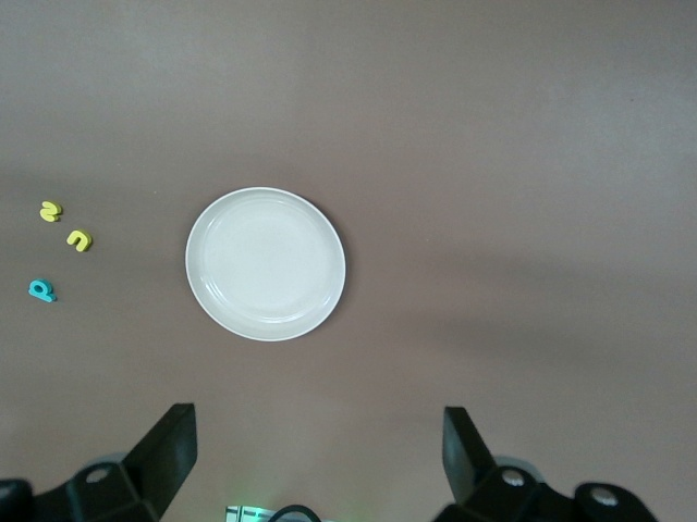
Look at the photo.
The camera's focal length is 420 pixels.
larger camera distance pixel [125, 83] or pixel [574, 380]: Pixel [574, 380].
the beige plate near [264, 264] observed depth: 54 cm.
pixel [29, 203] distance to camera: 54 cm.
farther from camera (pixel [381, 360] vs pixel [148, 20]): Pixel [381, 360].
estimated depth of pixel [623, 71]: 47 cm.
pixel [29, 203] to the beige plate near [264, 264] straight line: 31 cm.
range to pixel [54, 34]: 48 cm.
